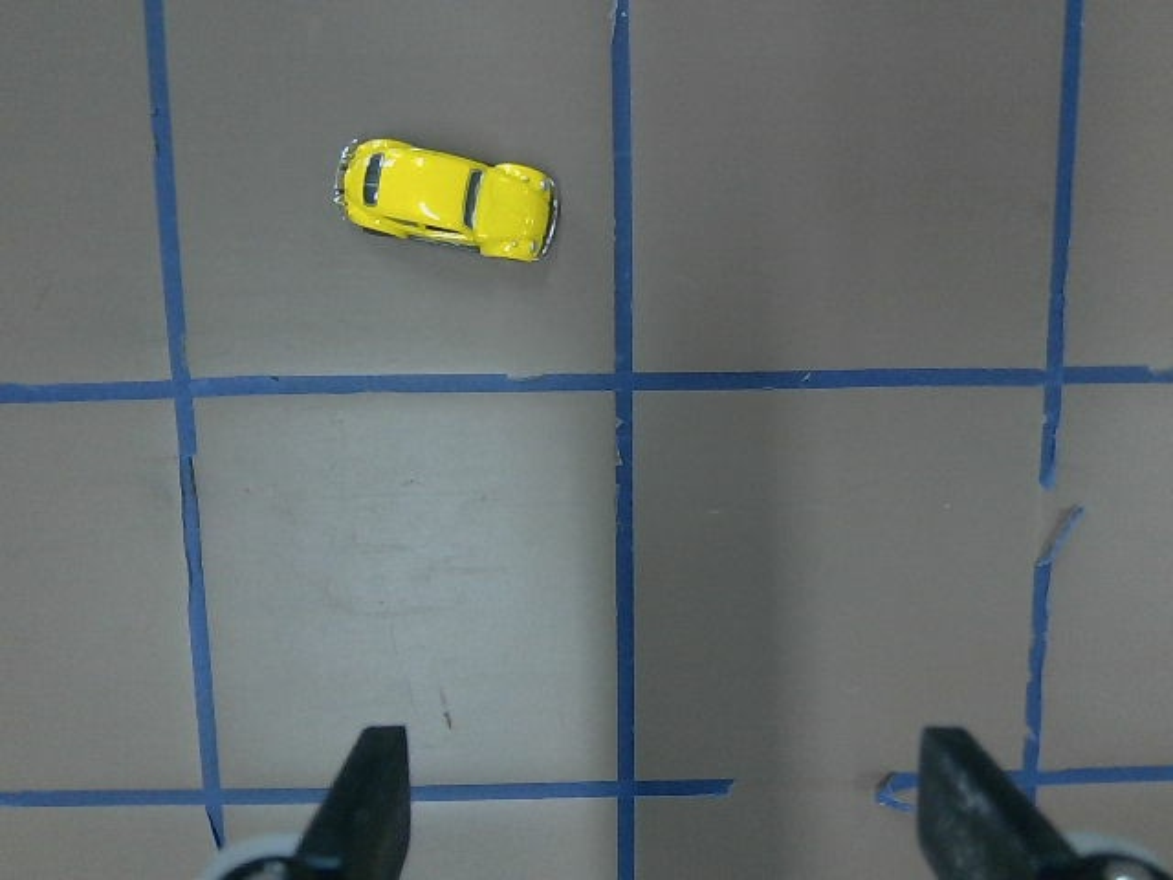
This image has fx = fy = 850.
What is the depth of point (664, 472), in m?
0.477
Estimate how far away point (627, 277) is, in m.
0.463
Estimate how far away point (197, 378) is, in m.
0.465
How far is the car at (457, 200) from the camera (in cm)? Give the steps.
Actual size ≈ 12.0 cm
Edge pixels: (335, 177), (556, 220)
Size in the image = √((556 − 335)² + (220 − 177)²) = 225 px
Distance = focal length × actual size ÷ size in the image = 850 × 12.0 ÷ 225 = 45.3 cm
